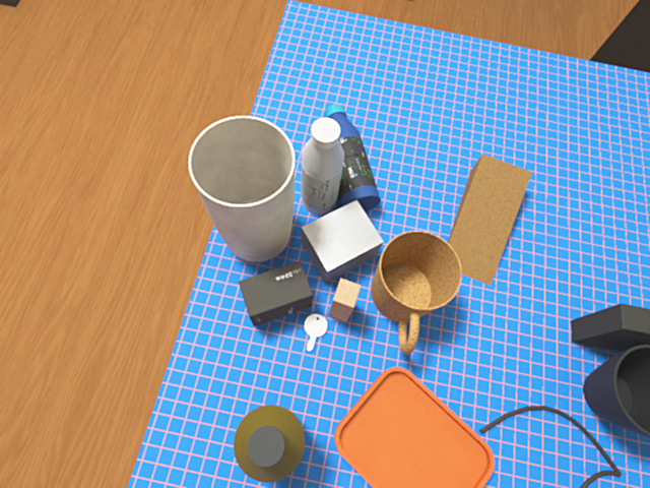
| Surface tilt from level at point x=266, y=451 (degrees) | 0 |
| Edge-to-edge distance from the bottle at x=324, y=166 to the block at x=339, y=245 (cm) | 2.2 |
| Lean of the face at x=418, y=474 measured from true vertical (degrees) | 90 |
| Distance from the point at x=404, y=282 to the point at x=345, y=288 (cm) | 11.6 |
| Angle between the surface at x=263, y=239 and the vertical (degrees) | 2 |
